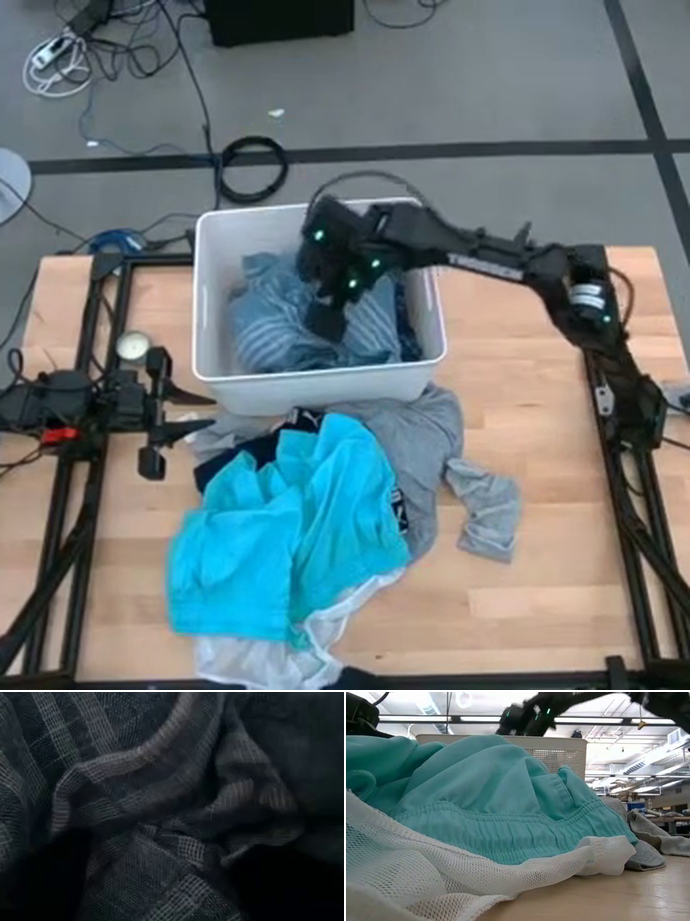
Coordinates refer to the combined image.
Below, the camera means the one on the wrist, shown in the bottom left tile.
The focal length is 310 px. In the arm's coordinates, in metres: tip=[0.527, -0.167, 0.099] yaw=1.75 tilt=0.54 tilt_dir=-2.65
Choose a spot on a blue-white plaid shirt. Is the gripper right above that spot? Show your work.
Blue-white plaid shirt: at (136, 759)
Where the gripper would land: (156, 840)
Gap right in the image ≈ -0.004 m
Gap up in the image ≈ 0.024 m
Image right, in the arm's axes = (cos(yaw), sin(yaw)) = (cos(1.75), sin(1.75)) = (-0.178, 0.984)
Image up, in the arm's axes = (-sin(yaw), cos(yaw)) = (-0.984, -0.178)
Move = gap right × image right + gap up × image up = -0.004 × (-0.178, 0.984) + 0.024 × (-0.984, -0.178) = (-0.023, -0.008) m
New position = tip + move = (0.527, -0.167) + (-0.023, -0.008) = (0.504, -0.175) m
Distance to move = √((-0.023)² + (-0.008)²) = 0.024 m
Lined up (within 0.02 m)? 0.024 ≥ 0.02, so no
